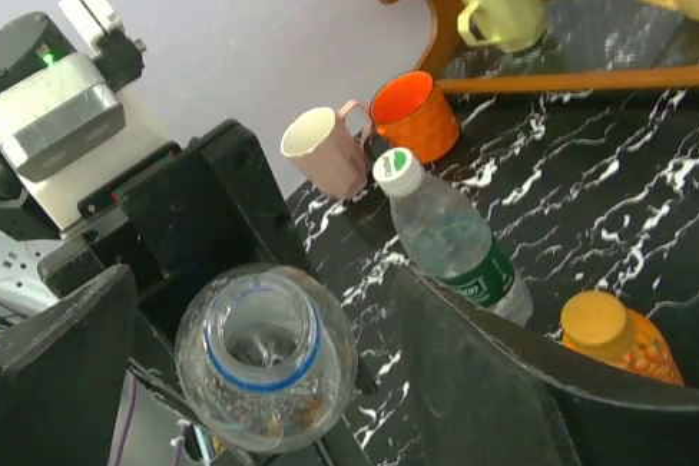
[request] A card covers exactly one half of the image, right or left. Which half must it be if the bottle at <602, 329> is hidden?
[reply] right
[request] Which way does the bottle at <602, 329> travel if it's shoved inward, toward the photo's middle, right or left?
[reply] left
